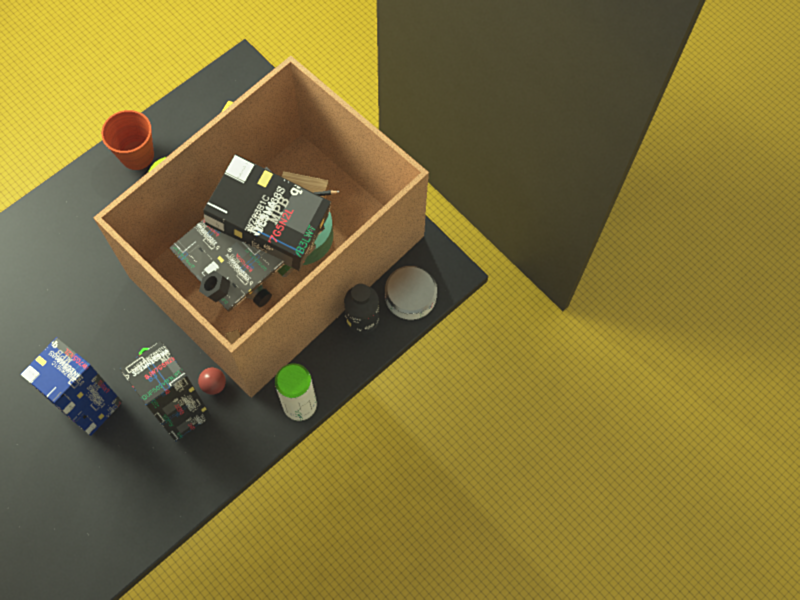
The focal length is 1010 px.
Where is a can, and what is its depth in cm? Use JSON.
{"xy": [296, 391], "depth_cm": 147.4}
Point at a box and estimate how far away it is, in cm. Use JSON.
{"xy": [266, 212], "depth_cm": 149.3}
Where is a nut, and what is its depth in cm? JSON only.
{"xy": [210, 284], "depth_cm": 150.6}
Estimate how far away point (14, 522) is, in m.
1.53
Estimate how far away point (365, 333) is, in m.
1.65
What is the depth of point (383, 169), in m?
1.62
